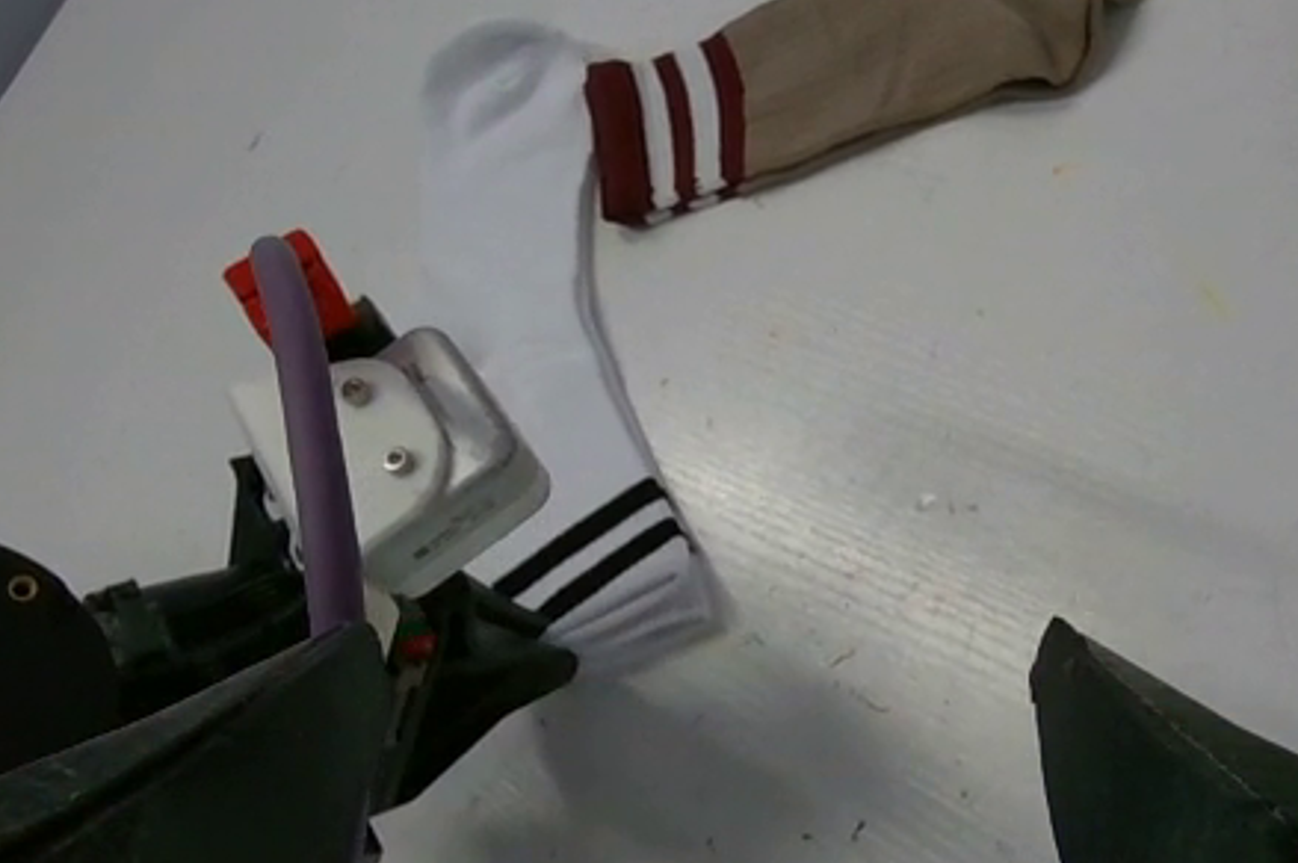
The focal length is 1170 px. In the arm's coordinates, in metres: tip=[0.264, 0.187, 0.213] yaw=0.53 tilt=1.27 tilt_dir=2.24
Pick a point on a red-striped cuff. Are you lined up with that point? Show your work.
Red-striped cuff: pixel (666, 116)
Spot straight below the gripper: (1021, 819)
Gap right in the image ≈ -0.110 m
Gap up in the image ≈ 0.264 m
Image right, in the arm's axes = (cos(yaw), sin(yaw)) = (cos(0.53), sin(0.53)) = (0.863, 0.506)
Image up, in the arm's axes = (-sin(yaw), cos(yaw)) = (-0.506, 0.863)
Move = gap right × image right + gap up × image up = -0.110 × (0.863, 0.506) + 0.264 × (-0.506, 0.863) = (-0.229, 0.172) m
Target = tip + move = (0.264, 0.187) + (-0.229, 0.172) = (0.035, 0.359) m
Length of the move = √((-0.229)² + 0.172²) = 0.286 m
Lined up (within 0.02 m)? 0.286 ≥ 0.02, so no
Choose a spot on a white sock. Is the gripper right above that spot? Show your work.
White sock: pixel (607, 563)
Spot straight below the gripper: (1021, 819)
Gap right in the image ≈ -0.132 m
Gap up in the image ≈ 0.090 m
Image right, in the arm's axes = (cos(yaw), sin(yaw)) = (cos(0.53), sin(0.53)) = (0.863, 0.506)
Image up, in the arm's axes = (-sin(yaw), cos(yaw)) = (-0.506, 0.863)
Move = gap right × image right + gap up × image up = -0.132 × (0.863, 0.506) + 0.090 × (-0.506, 0.863) = (-0.159, 0.011) m
Target = tip + move = (0.264, 0.187) + (-0.159, 0.011) = (0.105, 0.198) m
Length of the move = √((-0.159)² + 0.011²) = 0.159 m
Lined up (within 0.02 m)? 0.159 ≥ 0.02, so no
